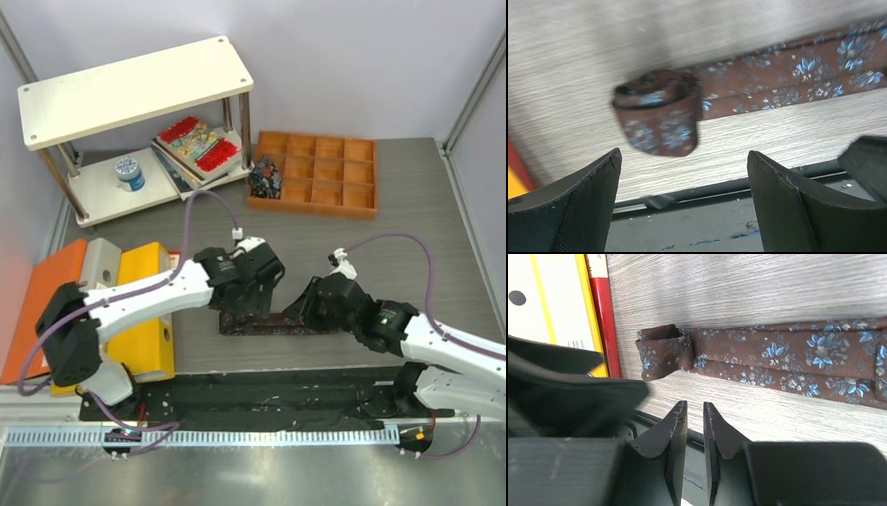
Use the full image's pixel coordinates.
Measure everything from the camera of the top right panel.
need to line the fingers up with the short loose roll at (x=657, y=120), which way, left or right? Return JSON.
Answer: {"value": "left"}
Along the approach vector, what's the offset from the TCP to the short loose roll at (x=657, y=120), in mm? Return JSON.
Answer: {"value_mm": 32}
